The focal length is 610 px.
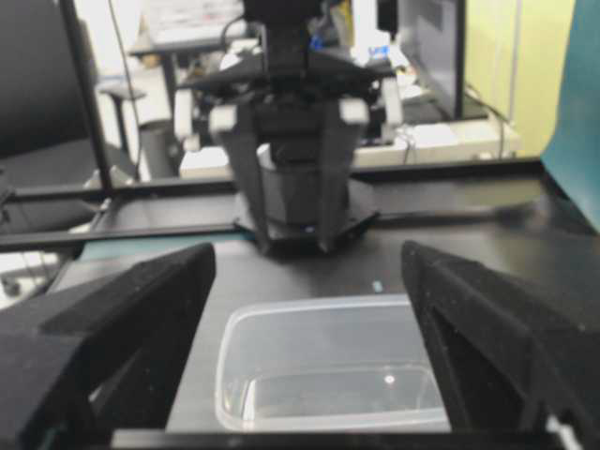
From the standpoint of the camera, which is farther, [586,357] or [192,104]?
[192,104]

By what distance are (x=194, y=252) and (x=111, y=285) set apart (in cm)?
4.1

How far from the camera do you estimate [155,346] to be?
128 millimetres

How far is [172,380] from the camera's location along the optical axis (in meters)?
0.135

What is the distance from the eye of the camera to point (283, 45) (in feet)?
1.272

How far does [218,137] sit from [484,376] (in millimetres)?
273

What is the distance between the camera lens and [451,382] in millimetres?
129

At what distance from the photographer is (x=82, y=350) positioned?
92 millimetres

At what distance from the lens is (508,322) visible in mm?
100

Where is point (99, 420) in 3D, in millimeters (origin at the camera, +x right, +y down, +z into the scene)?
(-37, 35, 115)

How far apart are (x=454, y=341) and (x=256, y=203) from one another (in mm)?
240

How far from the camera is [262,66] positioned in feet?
1.307

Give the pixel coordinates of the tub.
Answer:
(328, 366)

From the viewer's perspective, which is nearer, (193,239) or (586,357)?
(586,357)

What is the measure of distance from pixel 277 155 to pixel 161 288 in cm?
60.3

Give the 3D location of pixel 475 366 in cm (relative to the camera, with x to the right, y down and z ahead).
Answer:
(3.6, 2.7, 12.4)

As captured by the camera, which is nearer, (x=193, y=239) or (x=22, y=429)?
(x=22, y=429)

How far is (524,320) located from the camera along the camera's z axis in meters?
0.095
